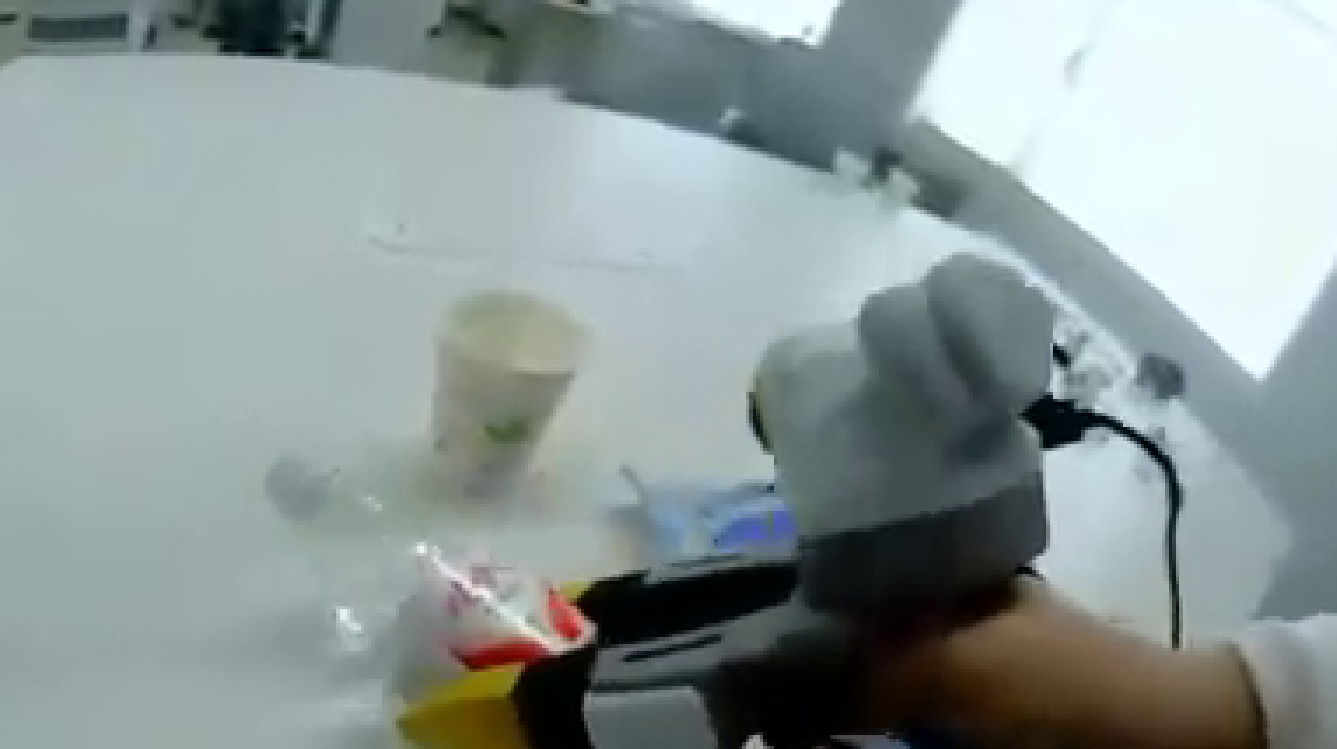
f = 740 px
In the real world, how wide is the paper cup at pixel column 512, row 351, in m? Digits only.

0.056

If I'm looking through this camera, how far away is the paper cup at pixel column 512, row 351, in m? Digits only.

0.350

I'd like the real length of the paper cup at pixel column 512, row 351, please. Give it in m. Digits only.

0.097

